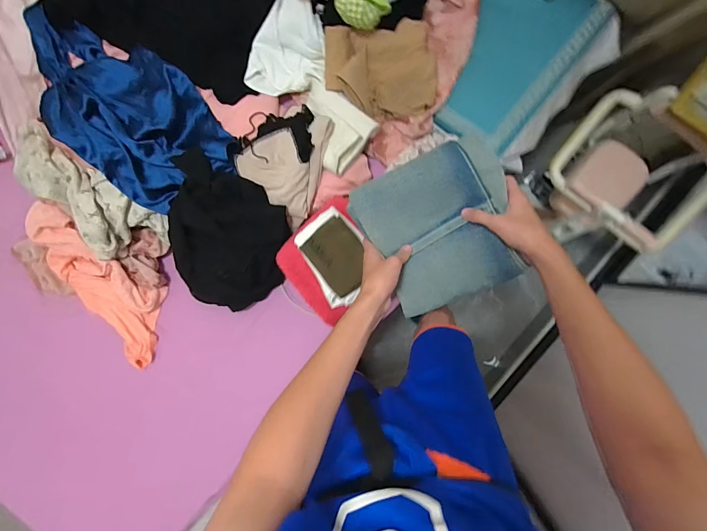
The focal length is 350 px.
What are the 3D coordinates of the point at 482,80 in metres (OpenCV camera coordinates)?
(0.310, -0.442, 0.855)

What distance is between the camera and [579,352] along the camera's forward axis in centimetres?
38.1

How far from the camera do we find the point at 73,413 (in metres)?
0.925

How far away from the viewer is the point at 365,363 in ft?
4.374

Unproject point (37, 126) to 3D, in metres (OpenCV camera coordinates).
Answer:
(-0.689, -0.303, 0.772)

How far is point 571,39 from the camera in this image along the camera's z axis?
2.500 ft

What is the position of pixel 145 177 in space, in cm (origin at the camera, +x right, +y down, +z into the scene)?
(-44.1, -18.7, 74.9)

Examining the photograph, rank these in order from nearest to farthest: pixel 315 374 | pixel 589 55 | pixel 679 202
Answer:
pixel 315 374 < pixel 589 55 < pixel 679 202

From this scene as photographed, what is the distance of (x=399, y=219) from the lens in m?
0.518

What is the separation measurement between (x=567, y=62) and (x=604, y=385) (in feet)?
2.398

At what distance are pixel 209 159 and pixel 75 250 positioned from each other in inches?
17.21

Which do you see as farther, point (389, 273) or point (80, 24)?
point (80, 24)

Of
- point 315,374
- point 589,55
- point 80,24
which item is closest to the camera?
point 315,374

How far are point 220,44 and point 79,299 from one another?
0.731 m

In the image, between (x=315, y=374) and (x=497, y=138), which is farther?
(x=497, y=138)

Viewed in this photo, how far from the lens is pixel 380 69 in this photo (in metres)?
0.798

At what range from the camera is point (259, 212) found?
81.2 centimetres

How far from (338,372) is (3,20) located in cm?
104.1

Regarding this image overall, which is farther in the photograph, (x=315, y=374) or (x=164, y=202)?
(x=164, y=202)

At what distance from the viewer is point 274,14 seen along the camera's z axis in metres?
0.811

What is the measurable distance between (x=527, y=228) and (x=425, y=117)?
47.5cm

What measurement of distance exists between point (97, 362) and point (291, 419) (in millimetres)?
879

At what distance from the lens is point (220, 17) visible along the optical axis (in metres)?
0.788
